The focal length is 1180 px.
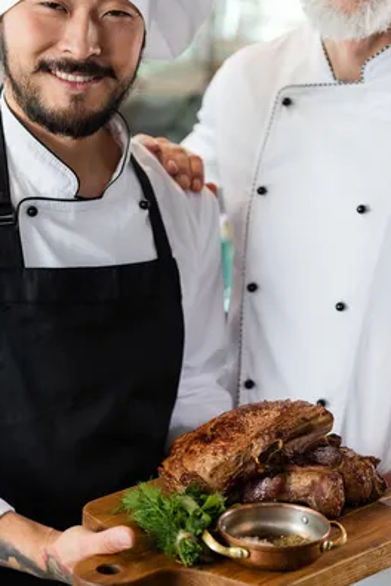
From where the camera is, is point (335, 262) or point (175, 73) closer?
point (335, 262)

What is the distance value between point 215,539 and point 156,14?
1.00 metres

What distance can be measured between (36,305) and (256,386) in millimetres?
579

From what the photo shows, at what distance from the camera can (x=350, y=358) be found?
218 centimetres

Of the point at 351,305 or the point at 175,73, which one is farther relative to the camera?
the point at 175,73

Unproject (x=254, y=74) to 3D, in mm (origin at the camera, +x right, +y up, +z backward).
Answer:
(122, 455, -2444)

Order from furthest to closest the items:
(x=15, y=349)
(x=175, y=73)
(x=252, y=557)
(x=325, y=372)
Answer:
(x=175, y=73), (x=325, y=372), (x=15, y=349), (x=252, y=557)

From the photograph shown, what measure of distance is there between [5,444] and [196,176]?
65cm

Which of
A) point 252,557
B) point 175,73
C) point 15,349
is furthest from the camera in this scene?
point 175,73

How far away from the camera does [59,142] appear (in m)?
2.02

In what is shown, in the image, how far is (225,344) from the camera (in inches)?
89.9

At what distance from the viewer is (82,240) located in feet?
6.50

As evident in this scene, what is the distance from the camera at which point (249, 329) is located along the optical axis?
7.57ft

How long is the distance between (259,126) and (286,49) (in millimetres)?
185

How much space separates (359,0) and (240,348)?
27.8 inches

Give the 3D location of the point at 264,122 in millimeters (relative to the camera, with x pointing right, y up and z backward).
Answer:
(140, 347, -2382)

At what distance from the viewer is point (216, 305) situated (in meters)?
2.25

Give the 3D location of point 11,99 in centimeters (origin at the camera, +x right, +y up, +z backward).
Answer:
(-31, 33, -199)

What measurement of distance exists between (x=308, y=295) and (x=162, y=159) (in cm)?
38

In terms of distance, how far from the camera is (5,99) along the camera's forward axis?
6.61 ft

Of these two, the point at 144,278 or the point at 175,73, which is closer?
the point at 144,278

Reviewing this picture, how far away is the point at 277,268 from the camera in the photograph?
2.26 m

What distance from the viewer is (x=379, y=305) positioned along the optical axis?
85.4 inches
